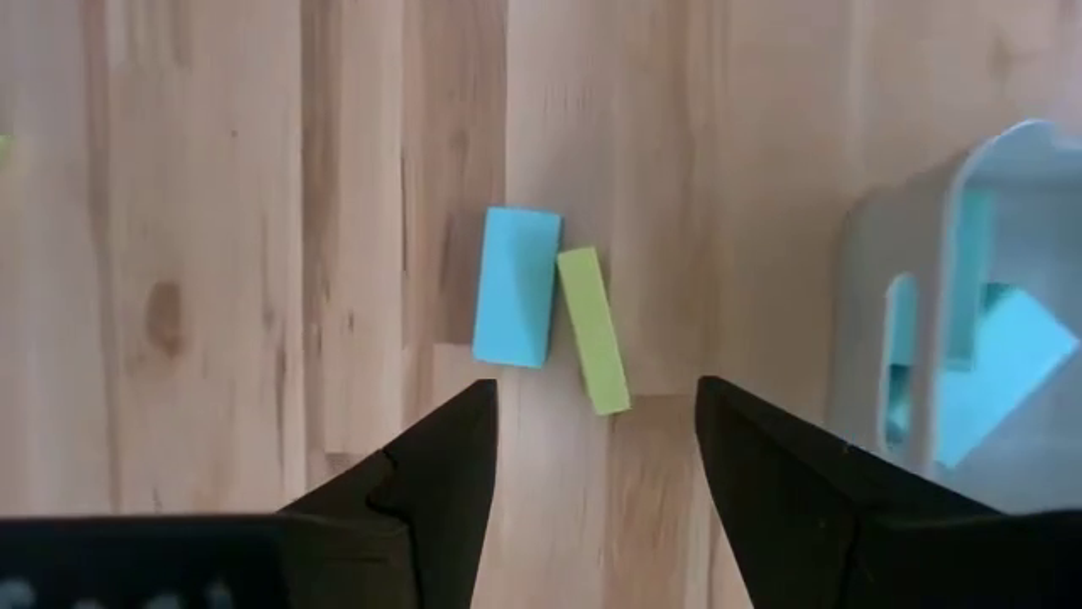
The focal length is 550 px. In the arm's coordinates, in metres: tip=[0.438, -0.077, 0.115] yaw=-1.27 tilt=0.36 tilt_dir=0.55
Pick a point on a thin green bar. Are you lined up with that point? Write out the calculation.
Thin green bar: at (595, 330)
Going straight down, the gripper lands at: (603, 354)
Error right in the picture ≈ -0.002 m
Error up in the picture ≈ 0.009 m
Picture right, in the arm's axes = (cos(yaw), sin(yaw)) = (cos(-1.27), sin(-1.27)) = (0.296, -0.955)
Picture up, in the arm's axes = (-sin(yaw), cos(yaw)) = (0.955, 0.296)
Move = error right × picture right + error up × picture up = -0.002 × (0.296, -0.955) + 0.009 × (0.955, 0.296) = (0.008, 0.005) m
Target = tip + move = (0.438, -0.077) + (0.008, 0.005) = (0.446, -0.072) m
Length of the move = √(0.008² + 0.005²) = 0.009 m
Lined up (within 0.02 m)? 0.009 < 0.02, so yes
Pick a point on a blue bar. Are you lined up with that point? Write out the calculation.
Blue bar: at (516, 286)
Going straight down, the gripper lands at: (603, 354)
Error right in the picture ≈ -0.034 m
Error up in the picture ≈ 0.025 m
Picture right, in the arm's axes = (cos(yaw), sin(yaw)) = (cos(-1.27), sin(-1.27)) = (0.296, -0.955)
Picture up, in the arm's axes = (-sin(yaw), cos(yaw)) = (0.955, 0.296)
Move = error right × picture right + error up × picture up = -0.034 × (0.296, -0.955) + 0.025 × (0.955, 0.296) = (0.014, 0.040) m
Target = tip + move = (0.438, -0.077) + (0.014, 0.040) = (0.452, -0.037) m
Length of the move = √(0.014² + 0.040²) = 0.042 m
Lined up (within 0.02 m)? 0.042 ≥ 0.02, so no
